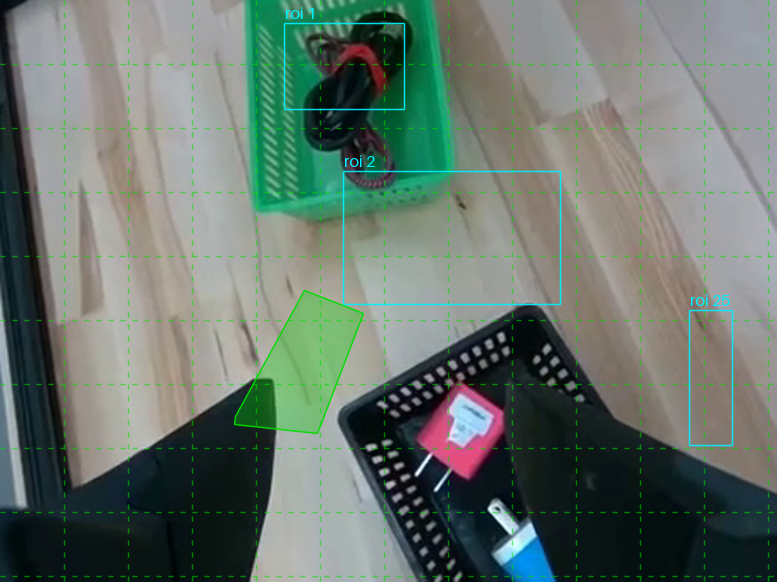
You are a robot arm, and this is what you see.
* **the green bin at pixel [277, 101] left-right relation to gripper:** left
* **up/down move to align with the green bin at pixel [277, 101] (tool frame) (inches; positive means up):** 2.0
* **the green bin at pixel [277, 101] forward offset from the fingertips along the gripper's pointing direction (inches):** 11.7
